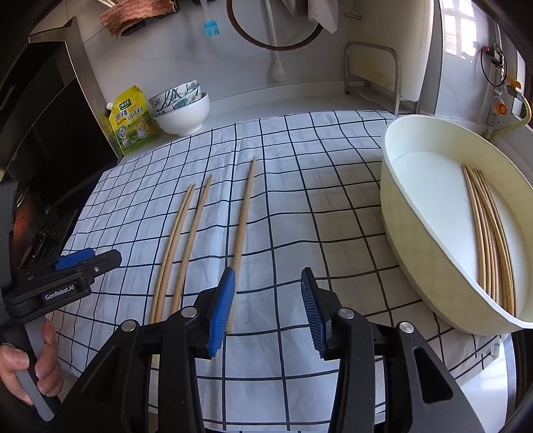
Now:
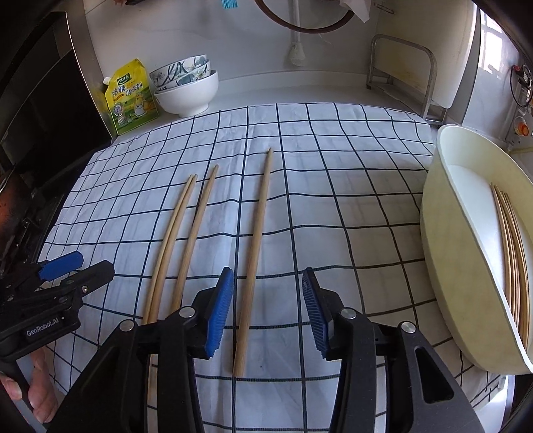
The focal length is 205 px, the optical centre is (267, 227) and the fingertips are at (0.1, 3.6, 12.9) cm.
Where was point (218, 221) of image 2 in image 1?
[212, 217]
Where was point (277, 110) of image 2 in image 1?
[260, 124]
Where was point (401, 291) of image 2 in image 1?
[364, 259]
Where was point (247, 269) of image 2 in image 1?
[234, 250]
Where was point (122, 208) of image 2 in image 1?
[134, 215]
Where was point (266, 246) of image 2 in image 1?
[249, 232]
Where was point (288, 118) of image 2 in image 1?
[269, 130]
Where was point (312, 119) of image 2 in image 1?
[290, 129]
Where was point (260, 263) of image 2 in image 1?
[245, 244]
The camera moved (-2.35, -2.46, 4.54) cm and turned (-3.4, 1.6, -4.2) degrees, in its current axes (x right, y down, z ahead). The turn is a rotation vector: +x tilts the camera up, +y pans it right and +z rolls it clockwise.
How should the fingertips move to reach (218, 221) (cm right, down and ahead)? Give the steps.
In image 1: (212, 217)
Lens distortion: small
With the camera's turn undone = (212, 217) rotated by (3.4, -1.6, 4.2) degrees = (207, 200)
Disparity in y = 200 − 221 = -21 px
Pixels from centre = 200 − 227 = -27 px
Depth = (focal length × move down − pixels from centre × move ahead) ÷ disparity = (205 × (-2.46) − (-27) × 4.54) ÷ (-21) = (-504.3 − (-122.58)) ÷ (-21) = -381.72 ÷ (-21) = 18.2 cm
Right of the camera ≈ -4.5 cm
Down from the camera ≈ -0.5 cm
From the fingertips = (right, down, depth) − fingertips = (-4.5, -0.5, 18.2) − (0.1, 3.6, 12.9) = (-4.6, -4.1, 5.3) cm
Between the fingers? no
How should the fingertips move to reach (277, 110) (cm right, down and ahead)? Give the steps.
In image 1: (260, 124)
Lens distortion: too large to triangulate
Depth by eye ≈ 28.1 cm
Right of the camera ≈ 1.6 cm
Down from the camera ≈ -18.2 cm
From the fingertips = (right, down, depth) − fingertips = (1.6, -18.2, 28.1) − (0.1, 3.6, 12.9) = (1.5, -21.8, 15.2) cm
Between the fingers? no
